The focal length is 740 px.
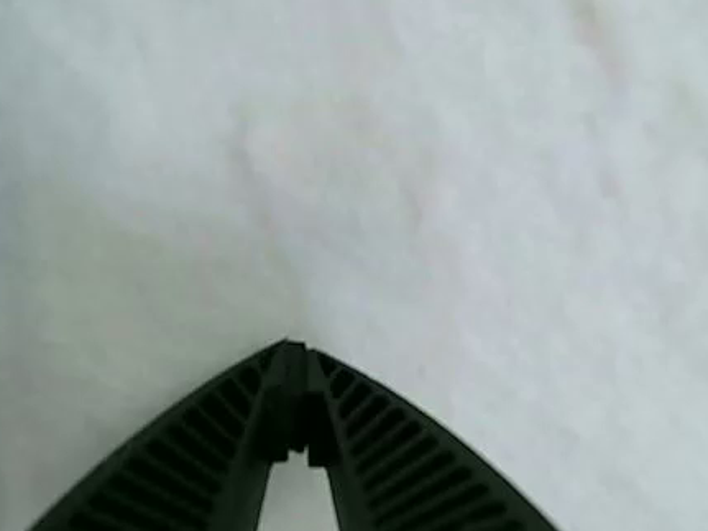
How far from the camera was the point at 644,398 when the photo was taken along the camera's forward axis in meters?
0.12

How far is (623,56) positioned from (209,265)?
2.88 inches

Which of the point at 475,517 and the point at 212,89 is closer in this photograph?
the point at 475,517

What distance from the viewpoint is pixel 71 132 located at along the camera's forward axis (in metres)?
0.12

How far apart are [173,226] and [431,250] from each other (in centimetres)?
4.2

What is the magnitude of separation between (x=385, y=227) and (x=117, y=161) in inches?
1.76

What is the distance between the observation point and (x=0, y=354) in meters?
0.12

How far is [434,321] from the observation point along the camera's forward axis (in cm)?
12.3

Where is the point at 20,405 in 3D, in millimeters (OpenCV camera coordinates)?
(-57, 24, 127)

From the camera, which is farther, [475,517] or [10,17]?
[10,17]

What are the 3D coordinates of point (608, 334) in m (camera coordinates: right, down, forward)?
(0.042, 0.011, 0.122)

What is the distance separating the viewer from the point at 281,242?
0.12m

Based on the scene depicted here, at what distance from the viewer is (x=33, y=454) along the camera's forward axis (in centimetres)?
12.8

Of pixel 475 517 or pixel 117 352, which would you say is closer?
pixel 475 517

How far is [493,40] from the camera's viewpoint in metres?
0.12

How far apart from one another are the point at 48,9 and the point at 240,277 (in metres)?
0.05

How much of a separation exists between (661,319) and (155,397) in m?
0.09

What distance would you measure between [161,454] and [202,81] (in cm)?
5.7

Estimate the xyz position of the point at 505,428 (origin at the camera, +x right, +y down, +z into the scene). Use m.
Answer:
(0.025, 0.027, 0.125)

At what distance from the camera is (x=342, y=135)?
0.12 m

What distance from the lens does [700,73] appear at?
115mm
